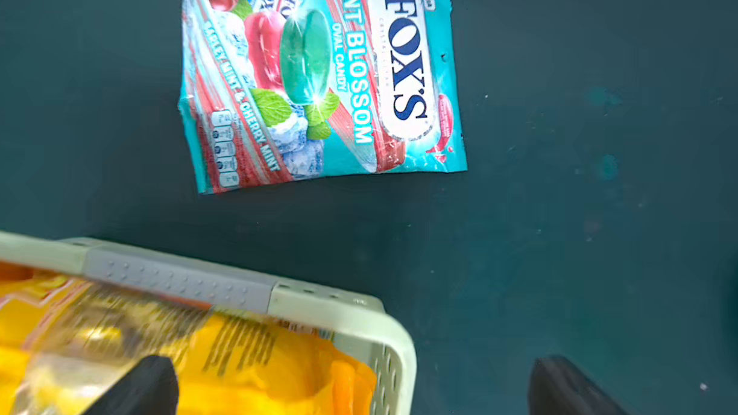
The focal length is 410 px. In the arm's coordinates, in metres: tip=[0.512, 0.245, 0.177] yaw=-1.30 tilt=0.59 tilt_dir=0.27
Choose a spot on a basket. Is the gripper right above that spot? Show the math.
Basket: pixel (371, 336)
Going straight down, the gripper lands at: (346, 303)
Error right in the image ≈ 0.010 m
Error up in the image ≈ -0.012 m
Image right, in the arm's axes = (cos(yaw), sin(yaw)) = (cos(-1.30), sin(-1.30)) = (0.267, -0.964)
Image up, in the arm's axes = (-sin(yaw), cos(yaw)) = (0.964, 0.267)
Move = error right × image right + error up × image up = 0.010 × (0.267, -0.964) + (-0.012) × (0.964, 0.267) = (-0.009, -0.013) m
Goal = tip + move = (0.512, 0.245) + (-0.009, -0.013) = (0.503, 0.232) m
Distance to move = √((-0.009)² + (-0.013)²) = 0.016 m
Lined up (within 0.02 m)? 0.016 < 0.02, so yes
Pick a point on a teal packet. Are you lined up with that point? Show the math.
Teal packet: pixel (319, 85)
Going straight down, the gripper lands at: (346, 303)
Error right in the image ≈ -0.017 m
Error up in the image ≈ 0.106 m
Image right, in the arm's axes = (cos(yaw), sin(yaw)) = (cos(-1.30), sin(-1.30)) = (0.267, -0.964)
Image up, in the arm's axes = (-sin(yaw), cos(yaw)) = (0.964, 0.267)
Move = error right × image right + error up × image up = -0.017 × (0.267, -0.964) + 0.106 × (0.964, 0.267) = (0.098, 0.045) m
Goal = tip + move = (0.512, 0.245) + (0.098, 0.045) = (0.610, 0.290) m
Distance to move = √(0.098² + 0.045²) = 0.108 m
Lined up (within 0.02 m)? 0.108 ≥ 0.02, so no
